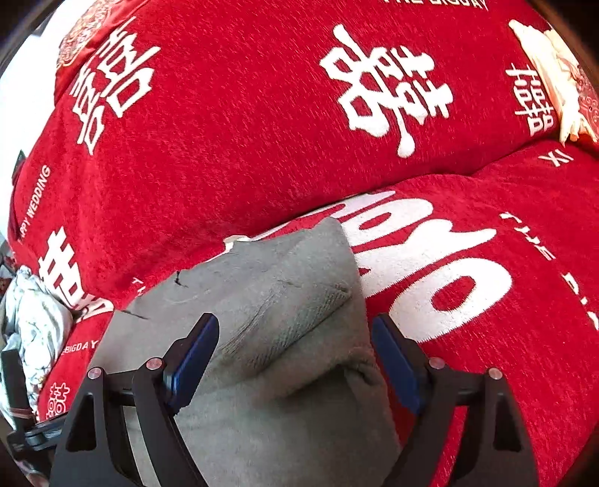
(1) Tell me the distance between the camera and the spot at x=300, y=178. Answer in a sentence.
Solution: It's about 27.9 cm away.
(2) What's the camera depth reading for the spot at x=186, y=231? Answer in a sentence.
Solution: I'd say 31.4 cm.
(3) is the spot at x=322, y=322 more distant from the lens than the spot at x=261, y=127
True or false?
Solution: False.
